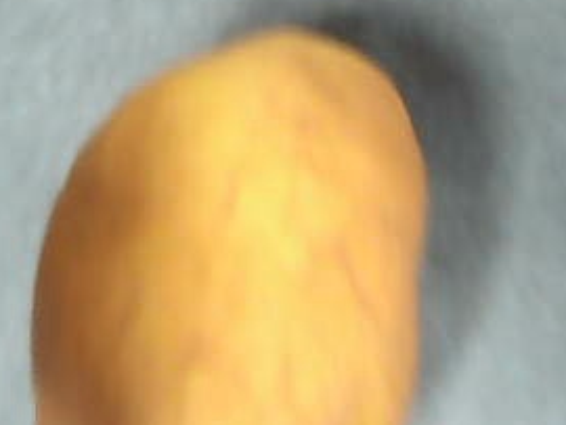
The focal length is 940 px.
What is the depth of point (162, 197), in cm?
13.0
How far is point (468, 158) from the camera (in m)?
0.181
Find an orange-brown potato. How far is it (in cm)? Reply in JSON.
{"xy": [225, 329], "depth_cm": 12.3}
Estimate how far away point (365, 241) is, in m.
0.133
